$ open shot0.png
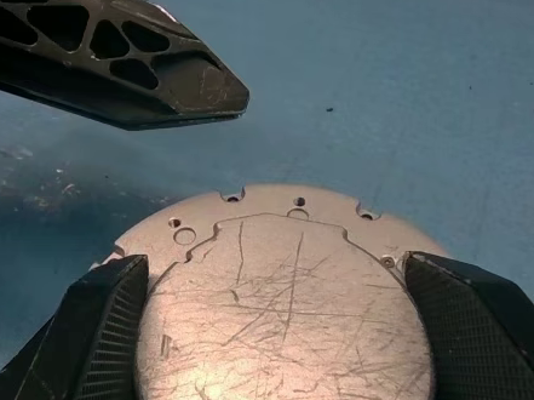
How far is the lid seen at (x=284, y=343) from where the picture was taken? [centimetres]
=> 9.0 cm
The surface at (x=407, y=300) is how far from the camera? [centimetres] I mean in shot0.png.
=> 9.8 cm
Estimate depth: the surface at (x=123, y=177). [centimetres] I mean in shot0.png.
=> 17.7 cm
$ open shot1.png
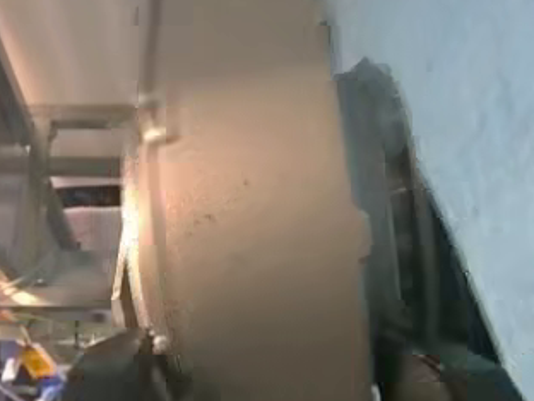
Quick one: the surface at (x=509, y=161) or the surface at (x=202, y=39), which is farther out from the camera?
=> the surface at (x=509, y=161)
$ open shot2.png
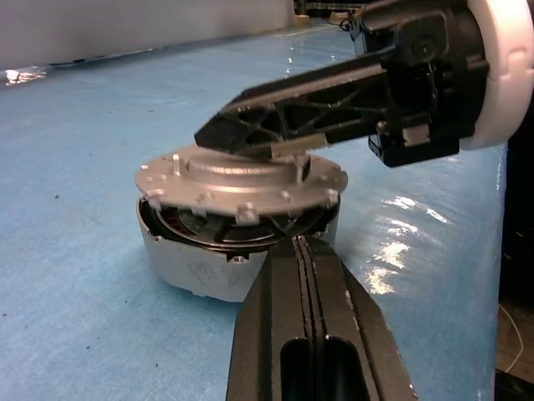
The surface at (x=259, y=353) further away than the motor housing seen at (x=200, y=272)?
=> no
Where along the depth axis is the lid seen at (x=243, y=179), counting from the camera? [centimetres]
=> 12.2 cm
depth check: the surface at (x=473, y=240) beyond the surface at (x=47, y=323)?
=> yes
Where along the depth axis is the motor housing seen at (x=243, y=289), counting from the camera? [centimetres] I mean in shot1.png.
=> 8.7 cm
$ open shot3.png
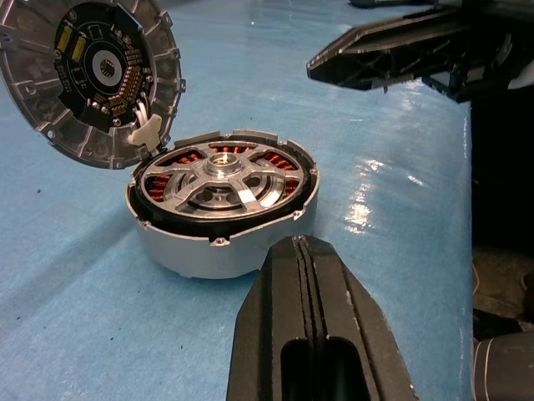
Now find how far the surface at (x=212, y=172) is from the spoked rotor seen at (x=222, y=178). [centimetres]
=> 0.7 cm
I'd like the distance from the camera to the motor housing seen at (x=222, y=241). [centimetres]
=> 14.0 cm
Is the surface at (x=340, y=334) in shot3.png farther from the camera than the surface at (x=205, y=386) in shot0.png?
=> no
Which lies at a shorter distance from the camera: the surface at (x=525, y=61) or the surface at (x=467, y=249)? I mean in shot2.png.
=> the surface at (x=525, y=61)
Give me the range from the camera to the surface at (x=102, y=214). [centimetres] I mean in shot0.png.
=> 16.5 cm
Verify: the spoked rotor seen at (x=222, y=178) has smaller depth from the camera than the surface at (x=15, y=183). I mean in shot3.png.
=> yes
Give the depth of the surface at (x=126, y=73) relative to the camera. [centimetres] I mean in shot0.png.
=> 10.3 cm
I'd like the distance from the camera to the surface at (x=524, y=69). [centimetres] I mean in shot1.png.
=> 29.6 cm
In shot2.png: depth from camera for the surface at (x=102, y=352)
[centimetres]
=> 12.5 cm
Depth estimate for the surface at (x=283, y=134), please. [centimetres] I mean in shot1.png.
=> 8.9 cm
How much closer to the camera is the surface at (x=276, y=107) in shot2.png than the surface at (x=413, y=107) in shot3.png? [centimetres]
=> 18.7 cm
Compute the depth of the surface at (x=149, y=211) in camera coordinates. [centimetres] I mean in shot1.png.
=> 9.0 cm
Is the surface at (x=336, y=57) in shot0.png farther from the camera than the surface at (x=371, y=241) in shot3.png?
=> yes
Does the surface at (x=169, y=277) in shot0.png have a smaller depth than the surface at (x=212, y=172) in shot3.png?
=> yes
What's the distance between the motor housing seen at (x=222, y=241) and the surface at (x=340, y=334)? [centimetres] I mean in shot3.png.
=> 8.6 cm
